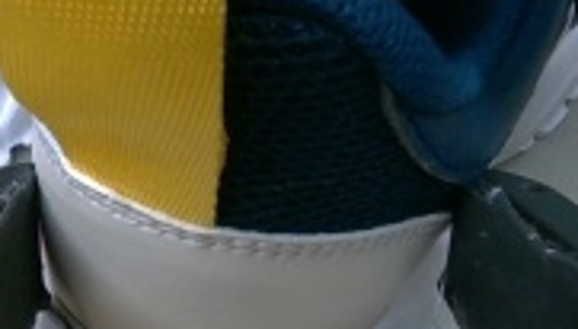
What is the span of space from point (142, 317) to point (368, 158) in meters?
0.034

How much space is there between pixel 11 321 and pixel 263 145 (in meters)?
0.037

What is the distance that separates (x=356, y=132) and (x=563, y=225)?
2.8cm

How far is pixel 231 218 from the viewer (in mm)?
91

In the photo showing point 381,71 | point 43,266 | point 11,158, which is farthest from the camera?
point 11,158

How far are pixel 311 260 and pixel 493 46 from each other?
35 mm

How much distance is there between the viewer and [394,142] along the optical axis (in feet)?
0.255

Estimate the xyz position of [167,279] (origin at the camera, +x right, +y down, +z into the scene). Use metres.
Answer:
(-0.014, 0.013, 0.080)

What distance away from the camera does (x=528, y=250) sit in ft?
0.275

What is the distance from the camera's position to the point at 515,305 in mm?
87

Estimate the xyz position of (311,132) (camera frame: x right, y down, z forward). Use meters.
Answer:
(0.002, -0.003, 0.073)

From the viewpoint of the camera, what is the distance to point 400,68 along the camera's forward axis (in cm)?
7.1

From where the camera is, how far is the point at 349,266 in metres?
0.084

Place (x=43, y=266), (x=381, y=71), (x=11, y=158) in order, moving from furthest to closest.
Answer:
(x=11, y=158) → (x=43, y=266) → (x=381, y=71)

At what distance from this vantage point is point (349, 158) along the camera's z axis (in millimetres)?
75

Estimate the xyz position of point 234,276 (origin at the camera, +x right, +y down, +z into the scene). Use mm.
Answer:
(-8, 16, 96)

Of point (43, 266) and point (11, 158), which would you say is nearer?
point (43, 266)

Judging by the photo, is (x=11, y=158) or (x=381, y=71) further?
(x=11, y=158)

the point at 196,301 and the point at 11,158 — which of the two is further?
the point at 11,158

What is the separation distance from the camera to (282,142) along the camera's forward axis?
0.075m

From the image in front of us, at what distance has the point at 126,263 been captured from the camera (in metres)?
0.080

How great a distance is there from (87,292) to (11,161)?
96mm
